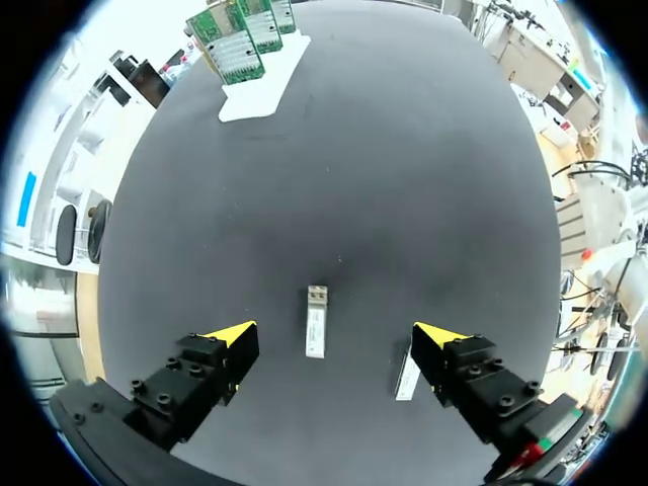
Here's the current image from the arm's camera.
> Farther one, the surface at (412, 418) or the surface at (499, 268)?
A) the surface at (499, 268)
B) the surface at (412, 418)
A
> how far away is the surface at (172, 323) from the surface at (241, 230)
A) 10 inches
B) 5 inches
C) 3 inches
B
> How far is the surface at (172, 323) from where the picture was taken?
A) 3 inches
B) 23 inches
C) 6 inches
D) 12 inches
C
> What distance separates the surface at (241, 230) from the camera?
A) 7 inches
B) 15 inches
A
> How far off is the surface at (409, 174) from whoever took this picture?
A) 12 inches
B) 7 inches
B
